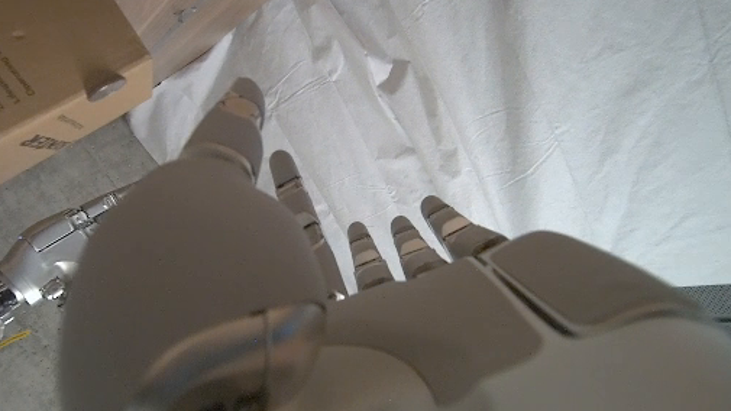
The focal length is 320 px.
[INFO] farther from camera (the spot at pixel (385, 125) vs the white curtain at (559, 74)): the spot at pixel (385, 125)
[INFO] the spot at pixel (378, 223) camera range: 89.0 centimeters
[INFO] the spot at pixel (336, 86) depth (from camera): 74.0 centimeters
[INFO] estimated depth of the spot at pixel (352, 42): 69.6 centimeters
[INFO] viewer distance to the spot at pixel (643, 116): 64.4 centimeters
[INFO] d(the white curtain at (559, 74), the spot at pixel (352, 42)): 40.1 centimeters
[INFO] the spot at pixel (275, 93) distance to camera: 80.2 centimeters
